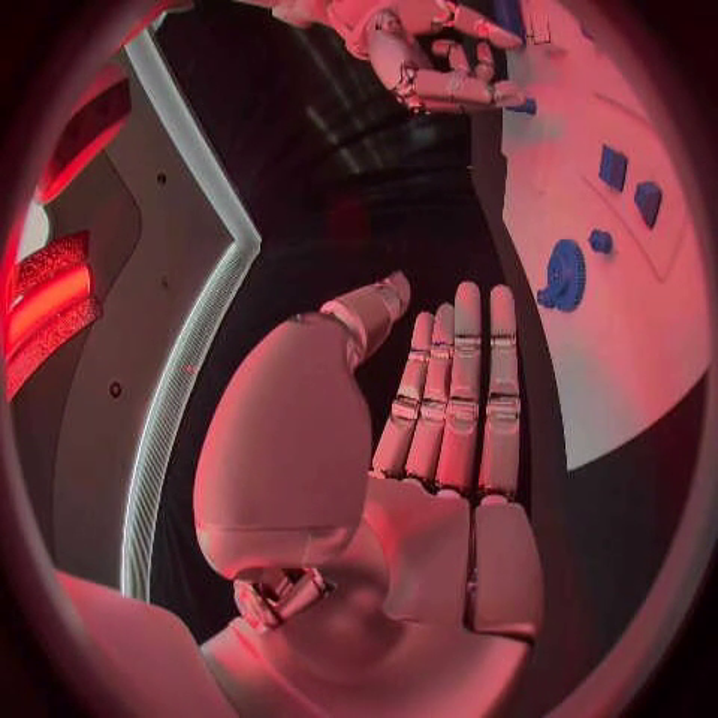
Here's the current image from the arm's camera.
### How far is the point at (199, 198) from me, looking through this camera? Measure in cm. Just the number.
116.3

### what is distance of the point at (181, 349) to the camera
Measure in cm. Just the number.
108.6

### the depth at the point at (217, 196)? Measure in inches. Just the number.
51.6

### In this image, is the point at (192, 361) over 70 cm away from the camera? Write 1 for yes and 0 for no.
1

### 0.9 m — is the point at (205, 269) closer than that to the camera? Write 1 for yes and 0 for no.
0

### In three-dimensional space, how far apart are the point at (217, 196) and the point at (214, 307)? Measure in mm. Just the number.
851

